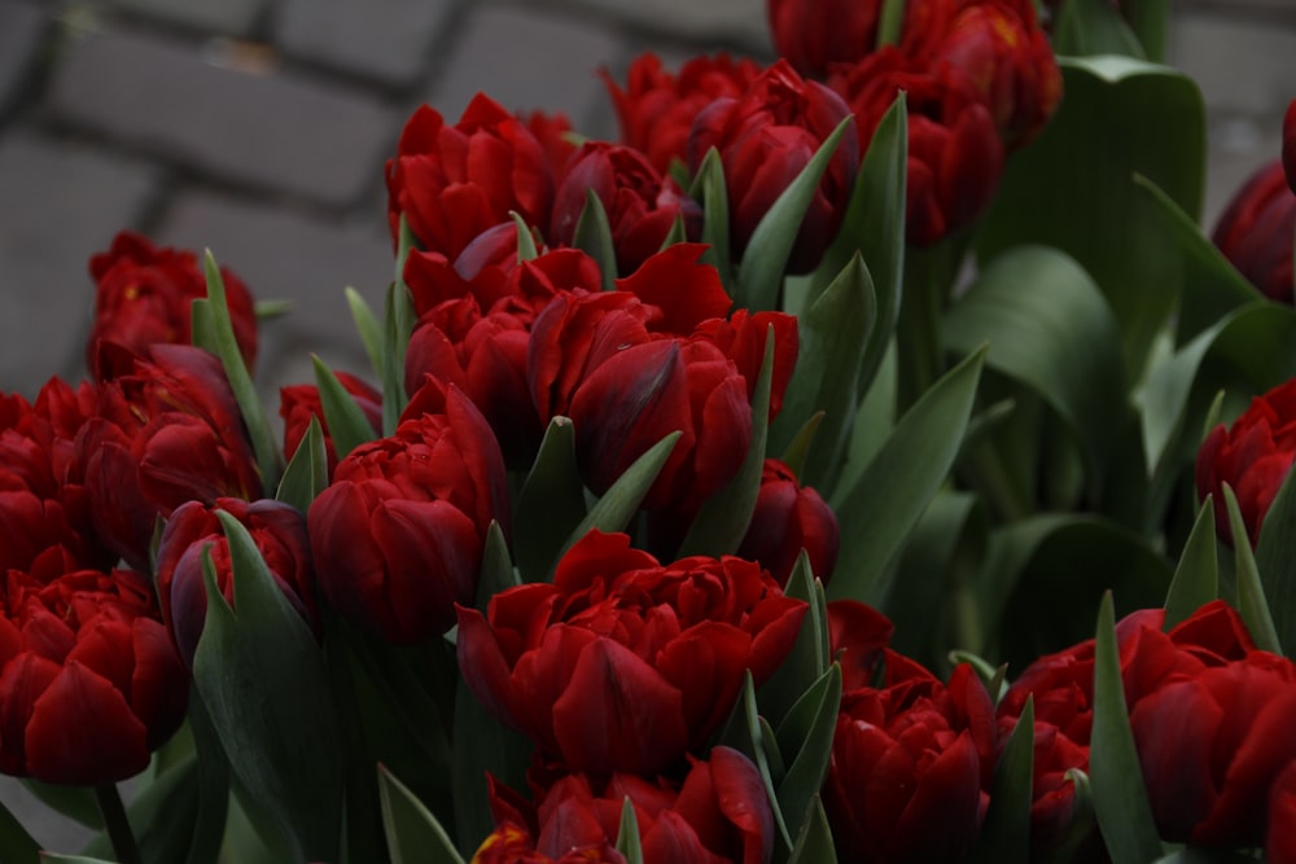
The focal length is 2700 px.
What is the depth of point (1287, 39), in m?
1.721
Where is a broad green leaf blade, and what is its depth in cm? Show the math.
Pixel: (1102, 185)
Opposite edges: (1117, 56), (1130, 377)
Size in the image = √((1130 − 1117)² + (377 − 56)²) = 321 px
Real size ≈ 9.5 cm
Distance = focal length × real size / size in the image = 2700 × 9.5 / 321 = 79.9 cm
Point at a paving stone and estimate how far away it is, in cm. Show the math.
Pixel: (227, 117)
Opposite edges: (58, 73), (382, 158)
Size in the image = √((382 − 58)² + (158 − 73)²) = 335 px
Real size ≈ 20.8 cm
Distance = focal length × real size / size in the image = 2700 × 20.8 / 335 = 167.6 cm
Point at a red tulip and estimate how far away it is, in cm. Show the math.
Pixel: (625, 653)
Opposite edges: (464, 679), (798, 625)
Size in the image = √((798 − 464)² + (679 − 625)²) = 338 px
Real size ≈ 6.7 cm
Distance = focal length × real size / size in the image = 2700 × 6.7 / 338 = 53.5 cm
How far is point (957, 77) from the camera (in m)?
0.673
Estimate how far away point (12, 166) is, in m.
1.632
